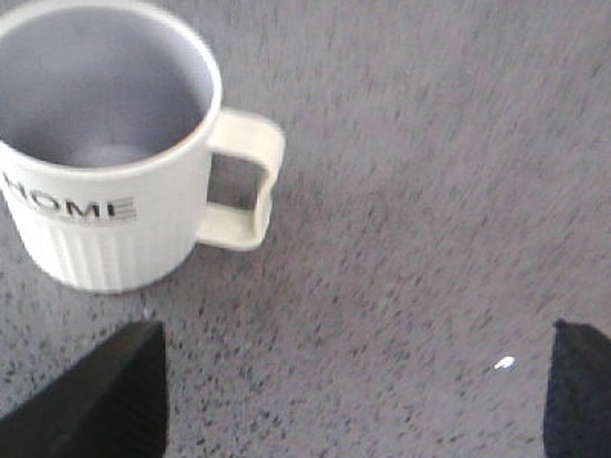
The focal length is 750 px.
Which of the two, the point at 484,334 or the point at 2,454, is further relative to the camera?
the point at 484,334

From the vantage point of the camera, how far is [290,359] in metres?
0.328

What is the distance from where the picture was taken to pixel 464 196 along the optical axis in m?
0.387

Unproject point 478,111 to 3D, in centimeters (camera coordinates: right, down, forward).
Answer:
(9.8, -6.7, 41.9)

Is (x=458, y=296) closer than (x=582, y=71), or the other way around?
(x=458, y=296)

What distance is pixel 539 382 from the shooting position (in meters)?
0.339

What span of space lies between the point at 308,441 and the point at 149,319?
0.085 meters

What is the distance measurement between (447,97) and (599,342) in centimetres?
33.3

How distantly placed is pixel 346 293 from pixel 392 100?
12.4 cm

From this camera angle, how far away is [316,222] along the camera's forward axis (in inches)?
14.42

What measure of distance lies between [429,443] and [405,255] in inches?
3.53

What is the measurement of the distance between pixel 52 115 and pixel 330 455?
185 millimetres

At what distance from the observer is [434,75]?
42.8 centimetres

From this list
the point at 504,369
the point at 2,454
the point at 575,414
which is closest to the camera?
the point at 2,454

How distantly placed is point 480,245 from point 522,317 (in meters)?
0.041

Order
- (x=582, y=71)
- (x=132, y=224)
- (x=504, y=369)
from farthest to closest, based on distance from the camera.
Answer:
(x=582, y=71), (x=504, y=369), (x=132, y=224)

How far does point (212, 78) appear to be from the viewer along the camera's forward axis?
0.279 meters

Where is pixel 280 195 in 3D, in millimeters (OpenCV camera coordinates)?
(-12, -17, 372)

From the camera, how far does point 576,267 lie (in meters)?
0.374

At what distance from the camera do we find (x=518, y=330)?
0.351 m

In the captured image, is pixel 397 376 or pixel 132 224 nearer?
pixel 132 224

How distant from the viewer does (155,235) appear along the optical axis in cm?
29.6

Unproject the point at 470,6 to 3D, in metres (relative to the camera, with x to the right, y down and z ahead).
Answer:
(0.104, -0.140, 0.464)
